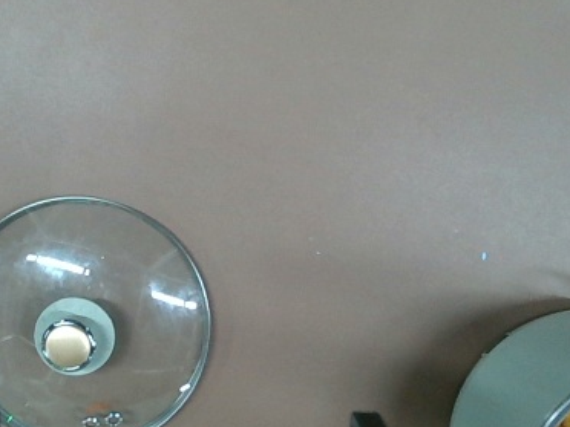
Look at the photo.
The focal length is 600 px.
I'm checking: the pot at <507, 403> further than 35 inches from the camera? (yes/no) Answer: no
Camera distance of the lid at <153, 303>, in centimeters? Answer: roughly 54.1 centimeters
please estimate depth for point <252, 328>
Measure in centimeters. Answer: roughly 55.6 centimeters
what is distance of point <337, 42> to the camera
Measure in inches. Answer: roughly 21.3 inches
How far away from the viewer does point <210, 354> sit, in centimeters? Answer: roughly 55.3 centimeters
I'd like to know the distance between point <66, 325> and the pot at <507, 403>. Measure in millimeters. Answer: roughly 367 millimeters
